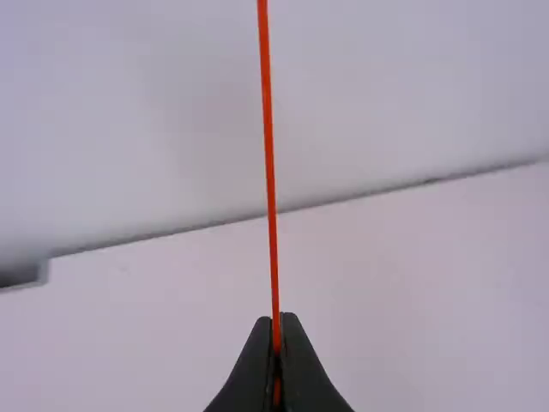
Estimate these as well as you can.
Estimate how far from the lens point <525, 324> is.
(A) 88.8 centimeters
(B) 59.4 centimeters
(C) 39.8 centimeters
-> C
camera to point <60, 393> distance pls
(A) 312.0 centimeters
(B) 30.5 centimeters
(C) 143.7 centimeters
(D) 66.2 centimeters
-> B
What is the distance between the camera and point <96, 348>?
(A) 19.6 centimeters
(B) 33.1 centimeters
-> B
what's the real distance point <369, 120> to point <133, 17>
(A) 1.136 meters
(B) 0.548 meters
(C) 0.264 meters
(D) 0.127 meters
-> C
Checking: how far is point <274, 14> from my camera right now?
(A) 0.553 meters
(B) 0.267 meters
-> B
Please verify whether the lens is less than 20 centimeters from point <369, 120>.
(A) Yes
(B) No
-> B
